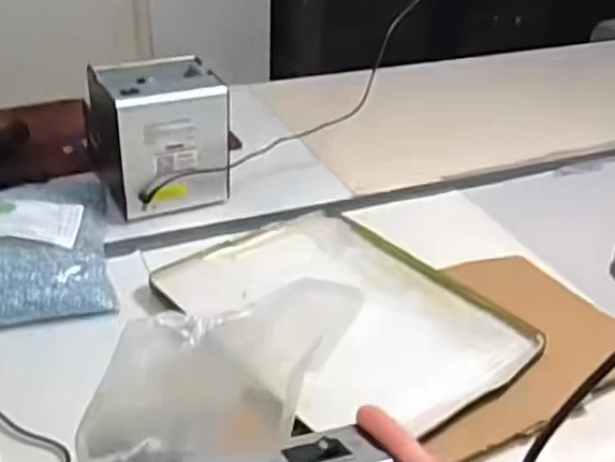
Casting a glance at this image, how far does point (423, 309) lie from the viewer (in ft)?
2.14

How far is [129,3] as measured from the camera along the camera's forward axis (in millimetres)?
2147

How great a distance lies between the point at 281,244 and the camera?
2.325ft

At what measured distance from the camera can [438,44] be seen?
6.949 feet

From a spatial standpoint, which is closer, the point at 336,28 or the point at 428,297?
the point at 428,297

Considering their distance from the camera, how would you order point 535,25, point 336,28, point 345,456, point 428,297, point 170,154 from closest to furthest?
point 345,456 → point 428,297 → point 170,154 → point 336,28 → point 535,25

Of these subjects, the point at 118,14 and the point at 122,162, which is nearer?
the point at 122,162

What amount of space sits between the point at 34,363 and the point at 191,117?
0.975 feet

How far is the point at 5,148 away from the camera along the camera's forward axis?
2.799 feet

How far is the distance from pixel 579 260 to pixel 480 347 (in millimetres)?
260

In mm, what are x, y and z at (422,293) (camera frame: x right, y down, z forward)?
(110, 60, 674)

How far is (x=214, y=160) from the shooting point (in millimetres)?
773

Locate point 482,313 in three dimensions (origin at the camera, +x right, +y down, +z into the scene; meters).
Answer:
(0.160, 0.075, 0.646)

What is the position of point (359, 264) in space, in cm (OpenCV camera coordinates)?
(5.2, 3.4, 70.5)

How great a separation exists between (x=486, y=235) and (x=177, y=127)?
36.5 centimetres

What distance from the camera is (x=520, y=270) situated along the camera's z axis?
2.452 feet

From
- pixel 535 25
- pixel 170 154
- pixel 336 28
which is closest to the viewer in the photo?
pixel 170 154

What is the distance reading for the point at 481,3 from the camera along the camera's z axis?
2.16 m

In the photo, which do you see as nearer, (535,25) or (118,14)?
(118,14)

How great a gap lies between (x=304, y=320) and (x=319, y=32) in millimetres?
1822

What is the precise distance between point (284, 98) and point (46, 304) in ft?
1.90

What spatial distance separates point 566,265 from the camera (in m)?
0.79

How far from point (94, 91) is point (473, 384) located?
506mm
